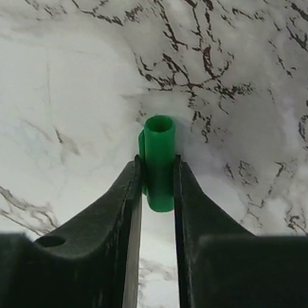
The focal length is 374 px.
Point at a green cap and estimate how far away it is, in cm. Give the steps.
Location: (158, 145)
Edge pixels: (143, 163), (174, 163)
Size in the image = 174 - 143 = 31 px
Actual size ≈ 1.2 cm
Distance from the camera = focal length × actual size / size in the image = 374 × 1.2 / 31 = 14.5 cm
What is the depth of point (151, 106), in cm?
13.4
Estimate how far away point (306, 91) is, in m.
0.122
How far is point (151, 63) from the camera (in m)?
0.123
